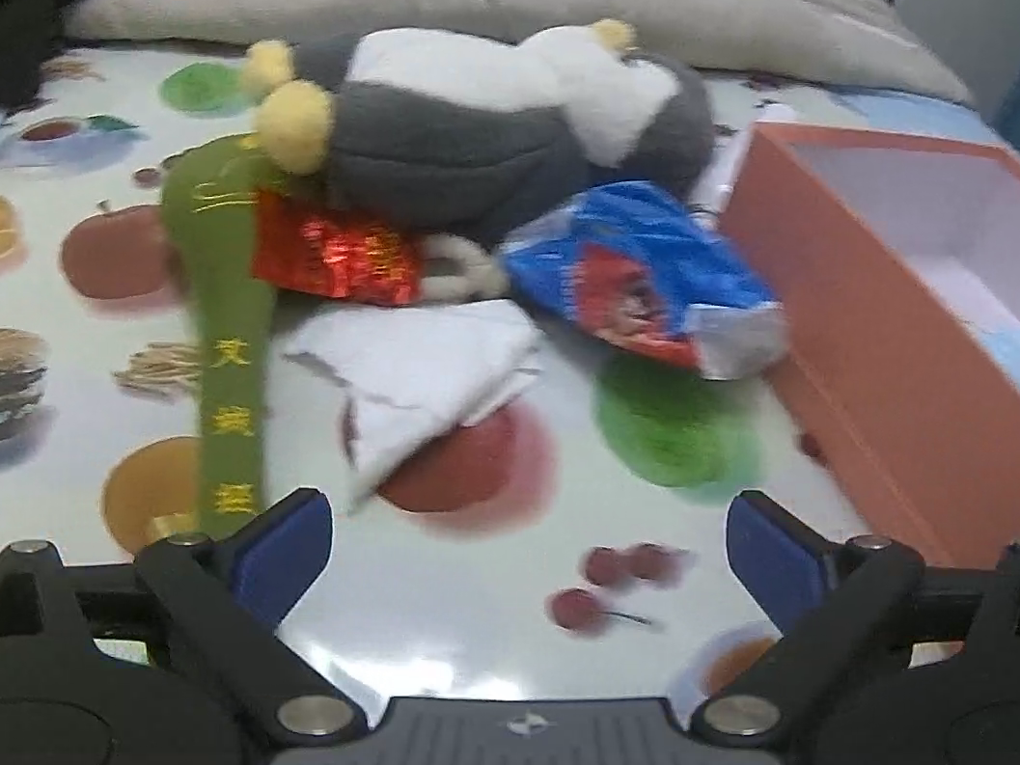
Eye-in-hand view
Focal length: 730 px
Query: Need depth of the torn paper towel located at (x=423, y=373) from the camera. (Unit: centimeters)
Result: It's about 35 cm away.
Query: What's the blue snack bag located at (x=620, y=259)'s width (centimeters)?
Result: 8 cm or so.
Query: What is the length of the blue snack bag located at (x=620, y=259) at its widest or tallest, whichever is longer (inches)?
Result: I'd guess 6 in.
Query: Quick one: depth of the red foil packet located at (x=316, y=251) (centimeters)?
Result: I'd say 37 cm.
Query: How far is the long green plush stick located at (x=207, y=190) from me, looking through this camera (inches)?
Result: Maybe 14 in.
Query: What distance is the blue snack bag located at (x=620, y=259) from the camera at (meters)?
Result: Maybe 0.39 m.
